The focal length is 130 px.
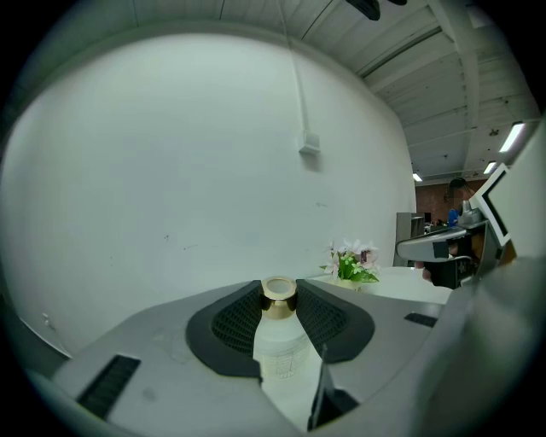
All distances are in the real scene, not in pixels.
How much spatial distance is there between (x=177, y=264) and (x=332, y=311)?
1.445 ft

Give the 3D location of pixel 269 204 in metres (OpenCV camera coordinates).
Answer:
(-0.021, -0.049, 0.445)

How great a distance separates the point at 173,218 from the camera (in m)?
0.33

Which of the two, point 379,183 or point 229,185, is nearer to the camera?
point 229,185

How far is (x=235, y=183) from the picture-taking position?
1.314 feet

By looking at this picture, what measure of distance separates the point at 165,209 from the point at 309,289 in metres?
0.43

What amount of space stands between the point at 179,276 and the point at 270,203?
38.6 cm

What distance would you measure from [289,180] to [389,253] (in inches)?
41.62

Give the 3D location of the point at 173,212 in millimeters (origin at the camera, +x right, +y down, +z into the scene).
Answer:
(-307, -17, 330)

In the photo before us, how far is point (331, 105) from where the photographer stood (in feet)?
1.91

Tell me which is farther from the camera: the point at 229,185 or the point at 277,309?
the point at 229,185

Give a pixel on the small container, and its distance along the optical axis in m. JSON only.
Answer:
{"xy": [279, 337], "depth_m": 0.227}

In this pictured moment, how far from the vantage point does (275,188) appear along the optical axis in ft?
1.49

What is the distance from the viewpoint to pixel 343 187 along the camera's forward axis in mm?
591

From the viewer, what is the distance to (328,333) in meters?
0.06

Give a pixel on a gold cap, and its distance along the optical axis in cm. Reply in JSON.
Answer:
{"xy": [279, 291], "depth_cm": 9.9}

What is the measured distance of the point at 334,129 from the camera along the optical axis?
0.58 m

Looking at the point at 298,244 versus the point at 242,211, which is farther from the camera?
the point at 298,244

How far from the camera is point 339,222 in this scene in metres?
0.58
